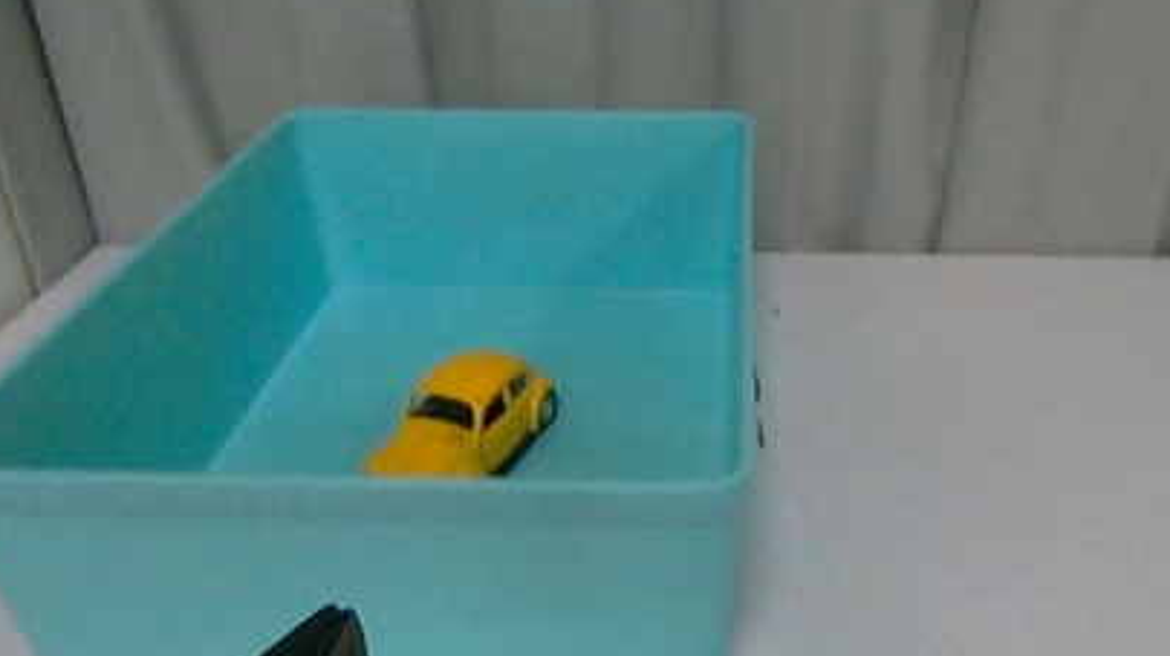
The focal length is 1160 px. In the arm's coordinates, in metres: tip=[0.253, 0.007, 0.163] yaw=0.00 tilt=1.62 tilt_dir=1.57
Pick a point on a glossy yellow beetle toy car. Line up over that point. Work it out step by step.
Glossy yellow beetle toy car: pixel (483, 406)
Where the gripper would land: below the picture
Offset right in the picture: about -0.095 m
Offset up in the picture: about 0.324 m
Picture right, in the arm's axes = (cos(yaw), sin(yaw)) = (cos(0.00), sin(0.00)) = (1.000, 0.000)
Picture up, in the arm's axes = (-sin(yaw), cos(yaw)) = (0.000, 1.000)
Move = offset right * picture right + offset up * picture up = -0.095 * (1.000, 0.000) + 0.324 * (0.000, 1.000) = (-0.095, 0.324) m
Target = tip + move = (0.253, 0.007) + (-0.095, 0.324) = (0.158, 0.331) m
Distance to move = sqrt((-0.095)^2 + 0.324^2) = 0.338 m
Lined up before the move (within 0.02 m)? 0.338 >= 0.02, so no
